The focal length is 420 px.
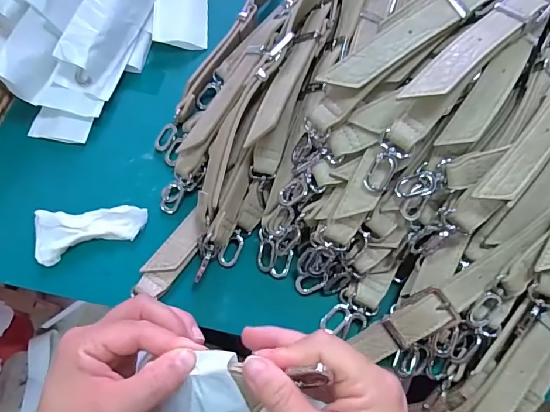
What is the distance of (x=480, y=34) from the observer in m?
0.294

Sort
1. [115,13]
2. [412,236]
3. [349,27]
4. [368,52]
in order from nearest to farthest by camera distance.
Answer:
[368,52] → [412,236] → [349,27] → [115,13]

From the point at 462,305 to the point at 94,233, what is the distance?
1.020 feet

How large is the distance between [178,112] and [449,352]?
31.8cm

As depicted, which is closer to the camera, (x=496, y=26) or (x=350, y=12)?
(x=496, y=26)

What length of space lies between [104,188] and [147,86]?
12.2 centimetres

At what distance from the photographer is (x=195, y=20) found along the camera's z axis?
46.9cm

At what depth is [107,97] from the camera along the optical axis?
0.424m

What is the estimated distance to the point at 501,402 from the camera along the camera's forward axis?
1.048 feet

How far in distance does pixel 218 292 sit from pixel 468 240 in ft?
0.673

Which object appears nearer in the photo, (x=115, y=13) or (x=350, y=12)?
(x=350, y=12)

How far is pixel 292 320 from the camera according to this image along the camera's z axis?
0.356m

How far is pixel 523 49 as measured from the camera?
31.6 centimetres

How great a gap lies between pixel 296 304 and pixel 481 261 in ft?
0.491

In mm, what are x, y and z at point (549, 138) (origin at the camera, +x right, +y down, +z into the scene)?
(190, -46, 292)

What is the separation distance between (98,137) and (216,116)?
13.3cm

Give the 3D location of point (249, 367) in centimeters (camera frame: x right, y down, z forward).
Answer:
(-1.4, 8.6, 22.5)

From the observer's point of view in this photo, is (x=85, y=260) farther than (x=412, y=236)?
Yes

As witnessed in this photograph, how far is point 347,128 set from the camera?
0.311 metres

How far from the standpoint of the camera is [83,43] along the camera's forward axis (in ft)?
1.330

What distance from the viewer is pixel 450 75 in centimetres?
27.6

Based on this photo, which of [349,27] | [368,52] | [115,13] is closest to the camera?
[368,52]

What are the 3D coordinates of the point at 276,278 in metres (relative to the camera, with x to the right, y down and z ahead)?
(0.001, 0.063, 0.367)
